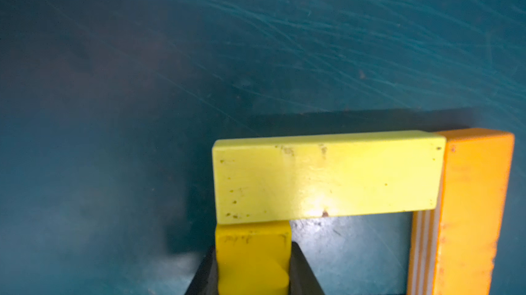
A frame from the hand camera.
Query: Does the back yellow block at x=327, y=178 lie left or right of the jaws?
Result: right
